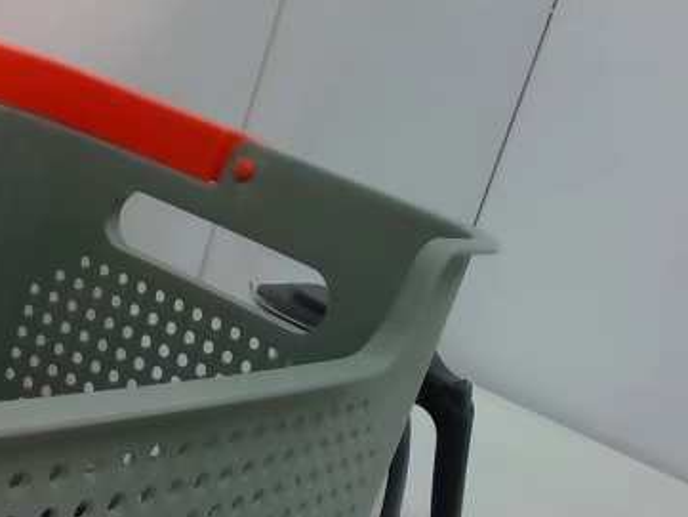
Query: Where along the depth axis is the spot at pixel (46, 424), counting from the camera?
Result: 21.0 cm.
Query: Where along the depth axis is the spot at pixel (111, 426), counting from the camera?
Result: 22.8 cm.
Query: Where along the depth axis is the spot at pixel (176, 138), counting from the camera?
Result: 47.1 cm.
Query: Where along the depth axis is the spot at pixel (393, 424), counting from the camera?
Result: 37.4 cm.
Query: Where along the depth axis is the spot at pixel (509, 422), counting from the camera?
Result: 91.7 cm.
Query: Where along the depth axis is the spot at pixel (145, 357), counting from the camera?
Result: 47.5 cm.
